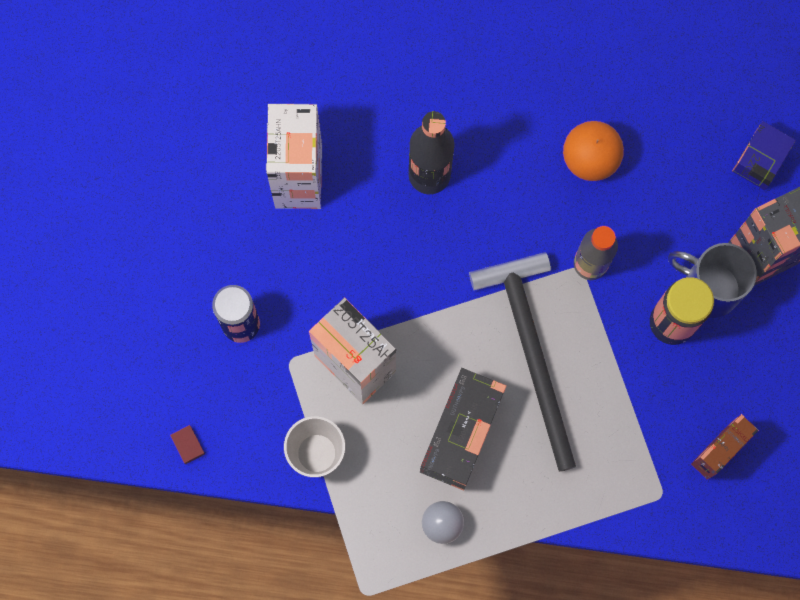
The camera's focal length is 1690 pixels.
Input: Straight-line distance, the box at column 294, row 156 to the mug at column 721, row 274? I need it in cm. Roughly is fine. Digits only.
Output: 62
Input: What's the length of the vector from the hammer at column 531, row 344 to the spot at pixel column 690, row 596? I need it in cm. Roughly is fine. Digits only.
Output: 77
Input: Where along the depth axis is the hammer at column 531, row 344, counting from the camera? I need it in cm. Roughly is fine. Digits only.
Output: 231
